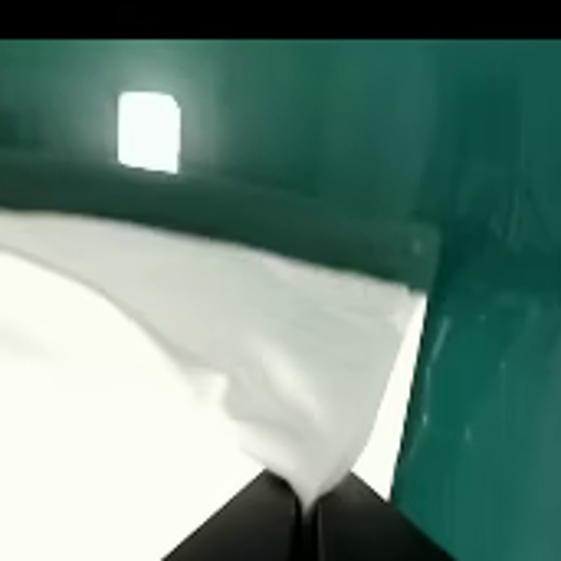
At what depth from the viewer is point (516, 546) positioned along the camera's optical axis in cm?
28.7

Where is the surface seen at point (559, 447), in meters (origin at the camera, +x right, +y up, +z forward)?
(0.103, -0.062, 0.276)

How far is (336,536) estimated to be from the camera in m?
0.121

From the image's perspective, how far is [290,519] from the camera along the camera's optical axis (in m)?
0.125

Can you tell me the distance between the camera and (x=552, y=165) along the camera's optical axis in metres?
0.255

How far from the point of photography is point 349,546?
0.379 feet

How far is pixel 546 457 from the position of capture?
0.911 ft

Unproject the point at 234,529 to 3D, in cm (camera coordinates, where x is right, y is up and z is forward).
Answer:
(-0.7, -4.1, 11.9)

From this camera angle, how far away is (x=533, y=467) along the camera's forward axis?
27.9cm

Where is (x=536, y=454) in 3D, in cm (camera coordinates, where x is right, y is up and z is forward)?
(9.6, -6.5, 27.8)

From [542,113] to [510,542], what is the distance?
16.0cm

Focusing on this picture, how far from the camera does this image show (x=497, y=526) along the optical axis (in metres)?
0.286

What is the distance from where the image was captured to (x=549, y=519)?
282 mm
